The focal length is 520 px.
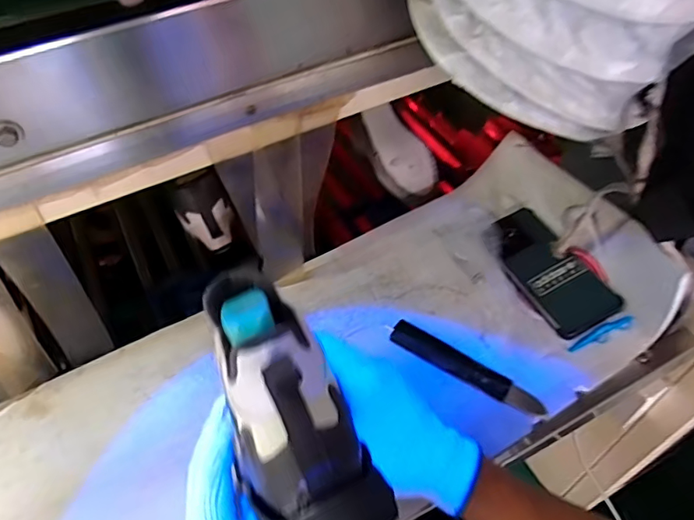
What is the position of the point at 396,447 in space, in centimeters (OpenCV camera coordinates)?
(3.7, 14.0, 38.8)

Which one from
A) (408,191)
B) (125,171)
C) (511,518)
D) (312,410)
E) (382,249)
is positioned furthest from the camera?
(408,191)

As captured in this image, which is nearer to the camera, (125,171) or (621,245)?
(125,171)

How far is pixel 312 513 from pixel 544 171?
1.712ft

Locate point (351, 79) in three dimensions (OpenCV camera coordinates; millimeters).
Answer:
(4, -166, 476)

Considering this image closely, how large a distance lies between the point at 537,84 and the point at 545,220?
0.314m

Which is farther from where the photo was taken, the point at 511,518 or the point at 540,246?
the point at 540,246

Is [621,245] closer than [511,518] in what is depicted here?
No

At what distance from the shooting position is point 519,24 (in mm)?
332

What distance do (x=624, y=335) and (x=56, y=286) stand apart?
0.572 meters

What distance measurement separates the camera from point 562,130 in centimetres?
39.1

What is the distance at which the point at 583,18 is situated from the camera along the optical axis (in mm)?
315

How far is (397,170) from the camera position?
728 millimetres

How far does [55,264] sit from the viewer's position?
0.474 m

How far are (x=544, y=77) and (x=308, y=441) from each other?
0.285m

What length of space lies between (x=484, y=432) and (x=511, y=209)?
29.0cm

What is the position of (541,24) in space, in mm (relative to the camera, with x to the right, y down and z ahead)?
(123, -148, 328)

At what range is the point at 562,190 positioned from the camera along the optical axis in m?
0.631

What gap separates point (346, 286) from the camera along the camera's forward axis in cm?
61.1

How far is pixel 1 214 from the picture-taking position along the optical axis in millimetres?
421

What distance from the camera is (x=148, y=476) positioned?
18.87 inches

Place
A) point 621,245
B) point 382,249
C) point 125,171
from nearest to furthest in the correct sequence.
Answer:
point 125,171
point 621,245
point 382,249

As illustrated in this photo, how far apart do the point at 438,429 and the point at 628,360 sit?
279mm
